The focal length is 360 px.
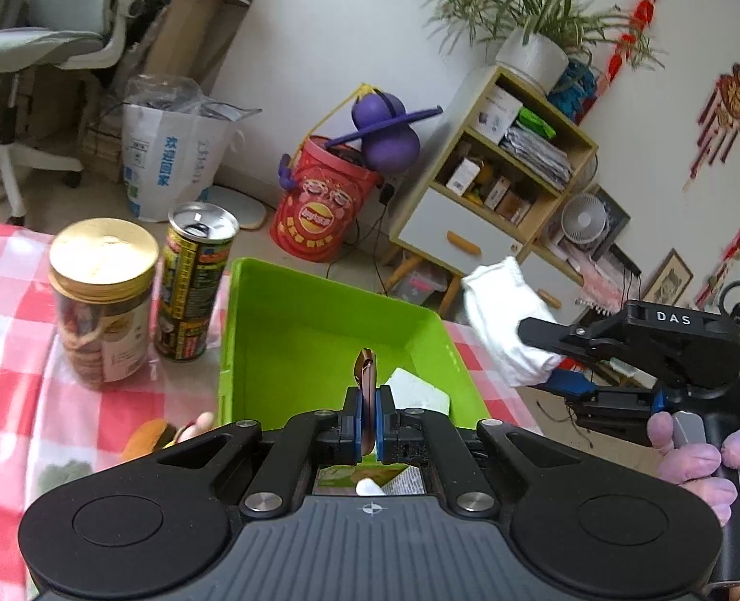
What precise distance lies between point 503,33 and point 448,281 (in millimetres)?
866

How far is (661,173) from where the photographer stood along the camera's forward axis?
111.2cm

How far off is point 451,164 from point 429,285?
16.39 inches

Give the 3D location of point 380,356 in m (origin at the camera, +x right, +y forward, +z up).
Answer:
(0.013, 0.428, -0.067)

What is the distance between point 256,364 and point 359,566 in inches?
12.01

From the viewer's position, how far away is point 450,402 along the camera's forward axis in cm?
37.5

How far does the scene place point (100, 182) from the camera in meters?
0.89

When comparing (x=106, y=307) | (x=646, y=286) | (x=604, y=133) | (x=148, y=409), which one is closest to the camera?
(x=106, y=307)

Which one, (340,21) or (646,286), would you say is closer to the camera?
(340,21)

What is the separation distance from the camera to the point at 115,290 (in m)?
0.18

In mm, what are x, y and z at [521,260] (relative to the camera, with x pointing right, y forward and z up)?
(487, 1079, 131)

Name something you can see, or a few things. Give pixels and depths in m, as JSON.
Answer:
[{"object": "green plastic bin", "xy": [301, 316], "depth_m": 0.388}, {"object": "white bag", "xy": [171, 158], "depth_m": 0.817}, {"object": "opened can", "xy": [195, 282], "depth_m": 0.240}, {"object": "white foam block", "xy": [418, 393], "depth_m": 0.355}, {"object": "cloth", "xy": [507, 316], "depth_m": 0.216}, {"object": "burger-shaped plush", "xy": [149, 436], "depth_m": 0.166}]

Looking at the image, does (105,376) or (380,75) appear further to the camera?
(380,75)

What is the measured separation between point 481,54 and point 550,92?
0.26m

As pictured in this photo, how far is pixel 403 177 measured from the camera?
118.7 centimetres

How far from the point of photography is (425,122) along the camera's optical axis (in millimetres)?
1072

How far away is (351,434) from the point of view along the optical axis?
0.10 m

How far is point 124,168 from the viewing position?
82.2cm
